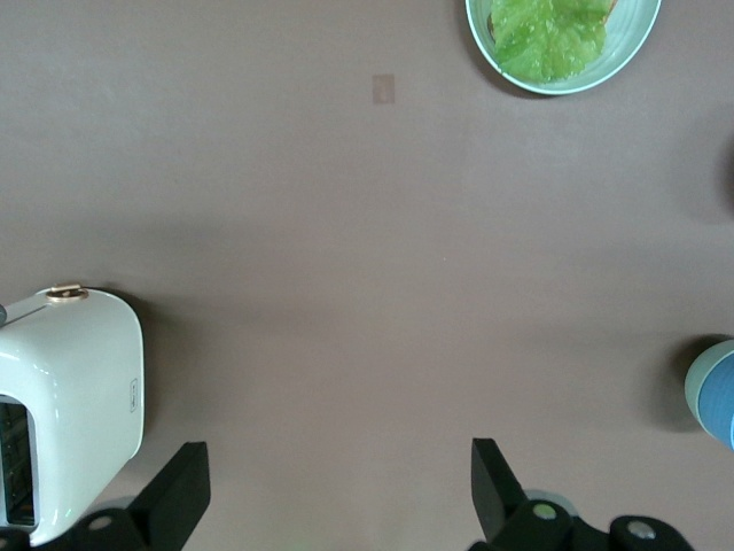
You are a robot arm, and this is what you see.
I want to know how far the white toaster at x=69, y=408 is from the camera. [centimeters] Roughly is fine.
The camera is 41 cm from the white toaster at x=69, y=408.
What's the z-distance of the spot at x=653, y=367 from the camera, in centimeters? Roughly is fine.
The spot at x=653, y=367 sits about 56 cm away.
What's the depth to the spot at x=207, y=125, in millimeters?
Its depth is about 486 mm.
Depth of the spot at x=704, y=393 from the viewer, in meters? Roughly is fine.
The spot at x=704, y=393 sits about 0.51 m away.
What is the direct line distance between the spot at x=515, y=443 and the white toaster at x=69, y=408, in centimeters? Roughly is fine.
I get 51 cm.
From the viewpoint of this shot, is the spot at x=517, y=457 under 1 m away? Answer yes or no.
yes
